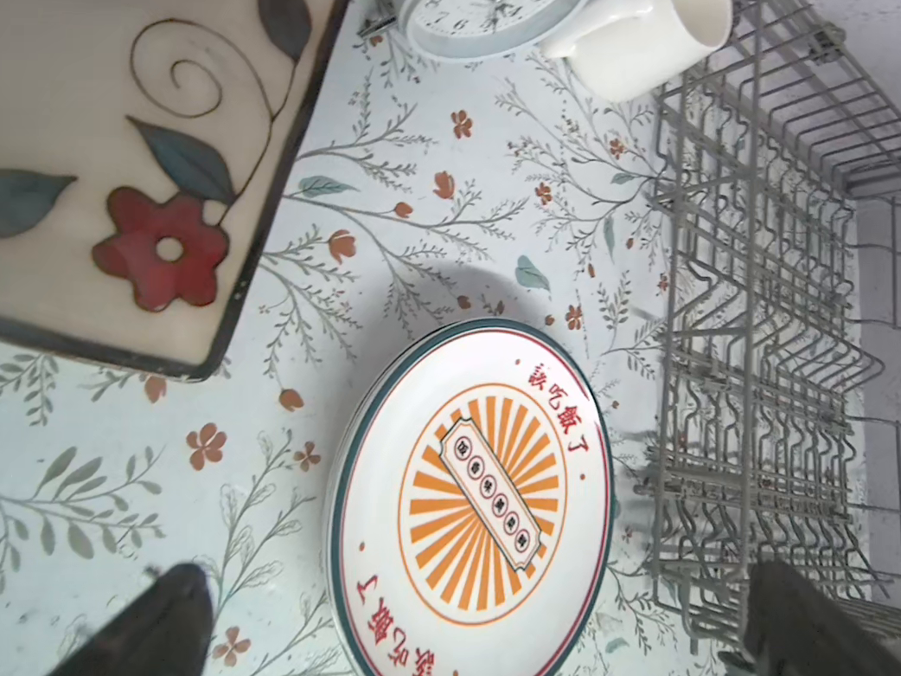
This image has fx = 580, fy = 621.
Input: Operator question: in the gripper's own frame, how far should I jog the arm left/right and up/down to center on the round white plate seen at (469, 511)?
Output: 0.5 in to the left, then 5.7 in down
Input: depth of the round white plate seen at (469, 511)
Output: About 11.4 in
